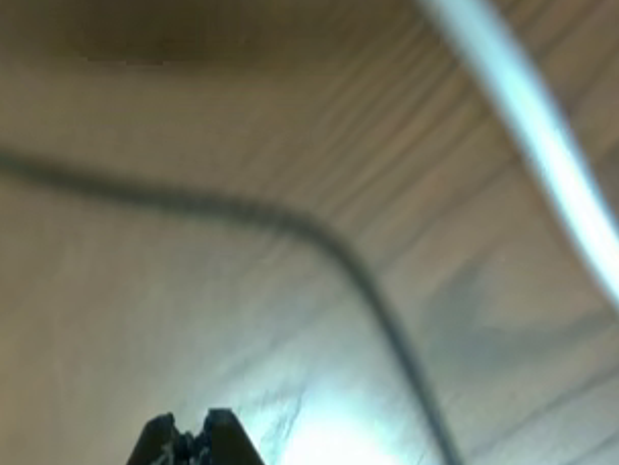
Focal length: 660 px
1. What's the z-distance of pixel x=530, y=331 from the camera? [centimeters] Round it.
Approx. 23 cm
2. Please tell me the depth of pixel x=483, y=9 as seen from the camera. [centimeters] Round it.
Approx. 22 cm
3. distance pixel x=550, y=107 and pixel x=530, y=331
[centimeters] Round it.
Approx. 7 cm
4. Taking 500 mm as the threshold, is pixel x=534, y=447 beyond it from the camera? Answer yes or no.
No
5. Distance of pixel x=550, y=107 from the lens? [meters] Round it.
Approx. 0.22 m
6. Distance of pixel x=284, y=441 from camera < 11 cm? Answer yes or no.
No
